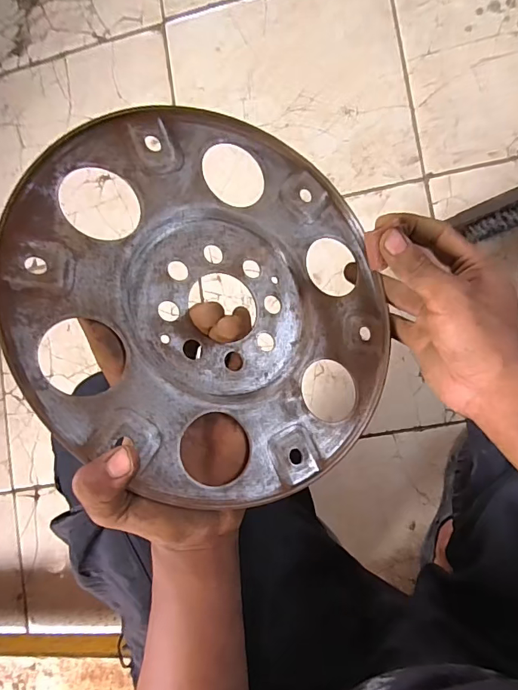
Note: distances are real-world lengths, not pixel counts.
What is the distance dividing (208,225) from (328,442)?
0.178 meters

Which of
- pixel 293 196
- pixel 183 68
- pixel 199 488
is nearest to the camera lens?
pixel 199 488

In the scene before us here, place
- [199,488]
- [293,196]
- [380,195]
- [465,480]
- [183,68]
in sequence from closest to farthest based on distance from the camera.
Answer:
[199,488] < [293,196] < [465,480] < [380,195] < [183,68]

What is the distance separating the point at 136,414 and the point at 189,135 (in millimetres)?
197

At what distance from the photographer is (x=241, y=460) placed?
298 millimetres

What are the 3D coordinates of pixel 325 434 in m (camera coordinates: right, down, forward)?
(0.050, 0.068, 0.325)

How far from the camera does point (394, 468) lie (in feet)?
2.306

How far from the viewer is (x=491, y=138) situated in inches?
29.85

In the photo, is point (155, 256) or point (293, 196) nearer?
point (155, 256)

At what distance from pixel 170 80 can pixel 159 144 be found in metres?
0.673

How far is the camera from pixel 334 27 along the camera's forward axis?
85.3 cm

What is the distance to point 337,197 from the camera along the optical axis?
37.3 centimetres

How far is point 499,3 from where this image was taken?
79.7 centimetres

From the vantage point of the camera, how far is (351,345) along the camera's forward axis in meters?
0.351

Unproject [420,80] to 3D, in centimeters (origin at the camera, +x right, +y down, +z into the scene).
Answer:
(27.0, -43.0, 80.0)

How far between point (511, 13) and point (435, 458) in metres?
0.734

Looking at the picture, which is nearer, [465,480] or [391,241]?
[391,241]

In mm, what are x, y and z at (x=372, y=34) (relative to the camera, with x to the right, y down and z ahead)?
(196, -520, 836)

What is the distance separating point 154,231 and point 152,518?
0.185 m

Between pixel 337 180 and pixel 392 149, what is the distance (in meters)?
0.104

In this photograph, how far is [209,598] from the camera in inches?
11.43

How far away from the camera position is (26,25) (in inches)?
39.15

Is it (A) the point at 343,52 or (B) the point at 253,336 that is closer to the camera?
(B) the point at 253,336
